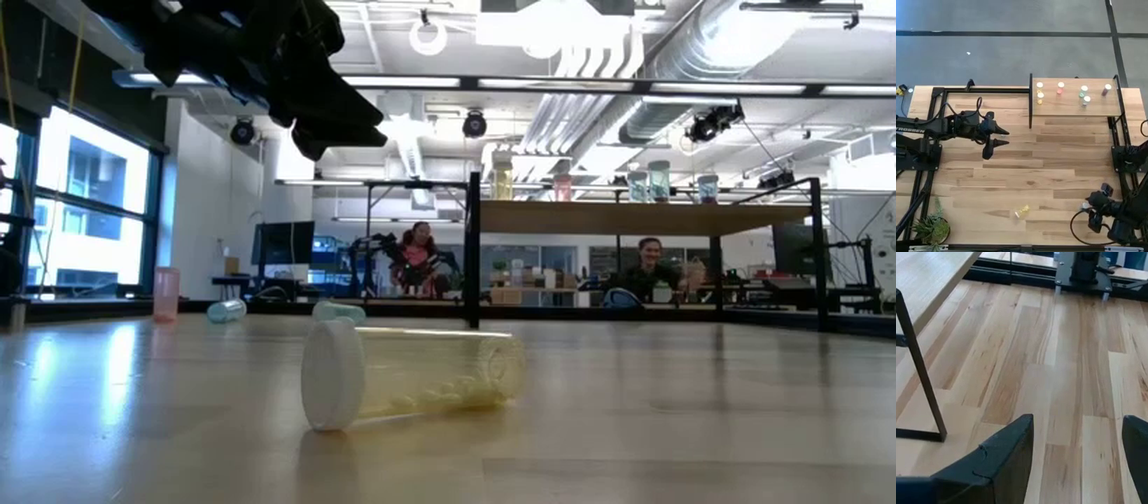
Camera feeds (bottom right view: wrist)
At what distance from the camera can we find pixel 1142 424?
9.0 cm

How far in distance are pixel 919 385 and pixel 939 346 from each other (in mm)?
85

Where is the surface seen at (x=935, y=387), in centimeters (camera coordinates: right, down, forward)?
(-11.3, 1.4, 36.4)

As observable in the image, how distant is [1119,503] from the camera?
0.251 metres

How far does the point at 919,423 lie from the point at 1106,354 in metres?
0.294

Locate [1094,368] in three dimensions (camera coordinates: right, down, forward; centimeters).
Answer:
(11.5, -1.6, 39.6)

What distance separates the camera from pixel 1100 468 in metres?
0.279

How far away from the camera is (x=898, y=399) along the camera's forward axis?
34.8 centimetres

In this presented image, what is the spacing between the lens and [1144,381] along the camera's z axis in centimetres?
37.6

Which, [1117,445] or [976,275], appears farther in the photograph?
[976,275]

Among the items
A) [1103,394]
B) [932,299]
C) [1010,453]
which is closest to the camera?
[1010,453]

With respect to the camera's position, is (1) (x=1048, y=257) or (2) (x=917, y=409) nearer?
(2) (x=917, y=409)

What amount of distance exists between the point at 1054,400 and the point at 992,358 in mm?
121

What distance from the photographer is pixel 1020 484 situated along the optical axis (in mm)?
83

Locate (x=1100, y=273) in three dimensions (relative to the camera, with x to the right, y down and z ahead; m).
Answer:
(0.178, -0.237, 0.568)

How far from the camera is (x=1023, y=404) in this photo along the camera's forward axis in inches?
13.53

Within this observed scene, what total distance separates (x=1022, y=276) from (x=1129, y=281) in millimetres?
242

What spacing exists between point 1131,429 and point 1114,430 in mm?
239

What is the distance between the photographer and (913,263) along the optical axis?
0.291m

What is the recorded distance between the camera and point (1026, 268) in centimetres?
60.3

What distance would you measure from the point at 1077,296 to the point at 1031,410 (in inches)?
13.26

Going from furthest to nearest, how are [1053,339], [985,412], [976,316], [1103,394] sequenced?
[976,316] > [1053,339] > [1103,394] > [985,412]
